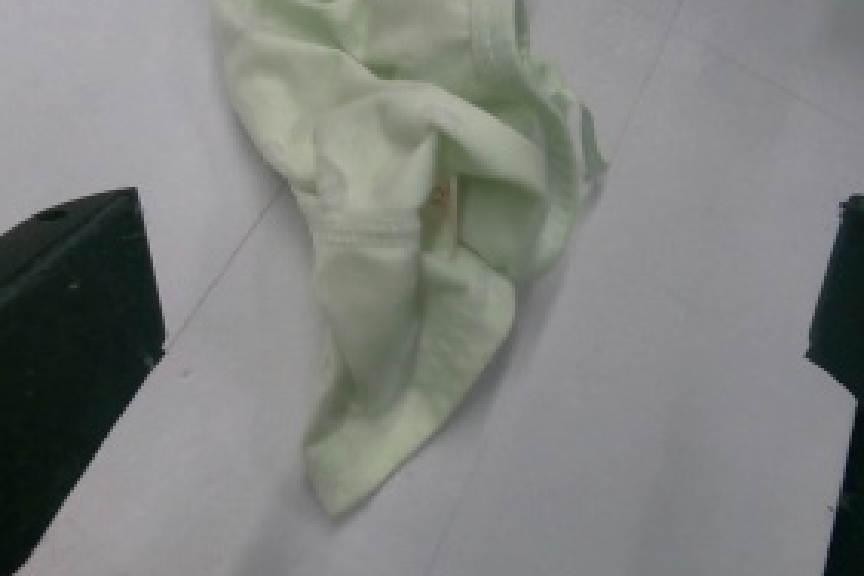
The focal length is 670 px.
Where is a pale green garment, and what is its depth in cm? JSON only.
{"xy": [402, 108], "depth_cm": 15.8}
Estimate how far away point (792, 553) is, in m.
0.198
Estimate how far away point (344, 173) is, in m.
0.162
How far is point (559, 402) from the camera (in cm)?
20.1
